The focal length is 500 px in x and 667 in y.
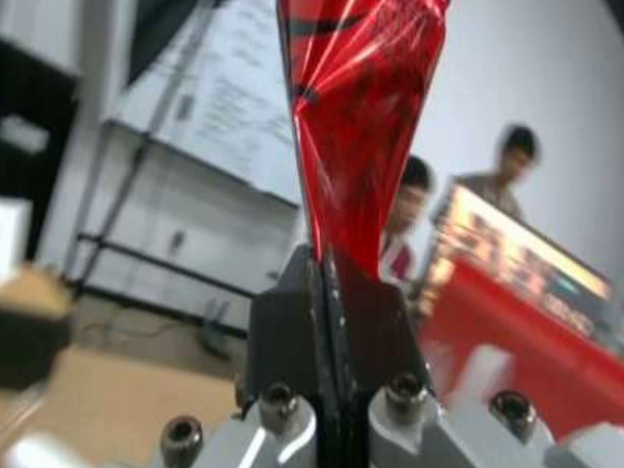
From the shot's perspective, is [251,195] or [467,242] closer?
[467,242]

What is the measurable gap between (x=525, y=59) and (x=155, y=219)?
9.184 ft

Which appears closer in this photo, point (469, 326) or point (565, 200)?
point (469, 326)

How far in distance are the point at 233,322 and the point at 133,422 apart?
256.5cm

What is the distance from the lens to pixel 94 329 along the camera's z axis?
231.6 centimetres

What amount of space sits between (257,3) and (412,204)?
3.616 ft

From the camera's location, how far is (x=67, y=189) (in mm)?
2371

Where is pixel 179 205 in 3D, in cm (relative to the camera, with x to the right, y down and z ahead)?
(-73.1, -11.9, 271.3)

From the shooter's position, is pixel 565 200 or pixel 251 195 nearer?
pixel 251 195

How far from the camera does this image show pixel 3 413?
44.8cm

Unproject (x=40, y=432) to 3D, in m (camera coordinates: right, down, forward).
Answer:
(-0.261, 0.144, 0.459)

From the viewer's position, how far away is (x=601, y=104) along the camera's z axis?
4372 millimetres

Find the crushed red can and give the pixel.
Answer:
(362, 81)

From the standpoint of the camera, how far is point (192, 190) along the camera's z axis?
272.7cm

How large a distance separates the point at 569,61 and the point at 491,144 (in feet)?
2.845

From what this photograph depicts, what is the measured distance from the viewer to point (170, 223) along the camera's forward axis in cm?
271.4

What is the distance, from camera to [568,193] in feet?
14.686

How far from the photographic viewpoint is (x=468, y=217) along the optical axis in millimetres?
1626
